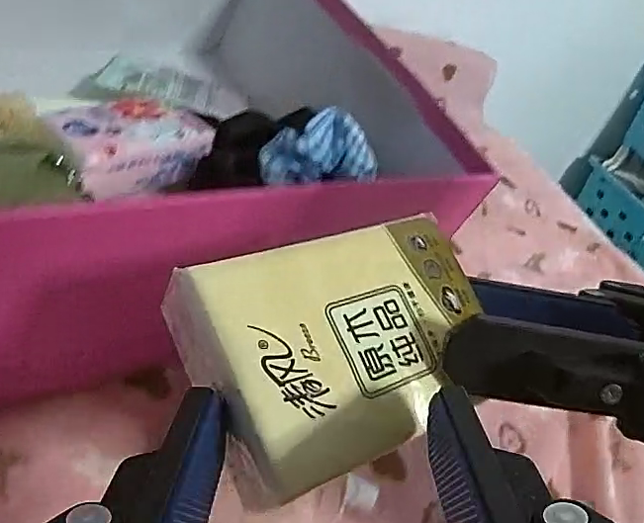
proximity winner the spot at pixel x=436, y=198 vs the spot at pixel x=196, y=15: The spot at pixel x=436, y=198
d(the spot at pixel x=26, y=392, the spot at pixel x=436, y=198): 18.1 cm
direct distance the spot at pixel x=460, y=489–the spot at pixel x=343, y=7: 30.1 cm
camera range to the spot at pixel x=108, y=76: 33.2 cm
the spot at pixel x=328, y=247 camera distance: 14.0 cm
the spot at pixel x=343, y=7 behind the spot at pixel x=26, y=392 (depth): 12.6 cm
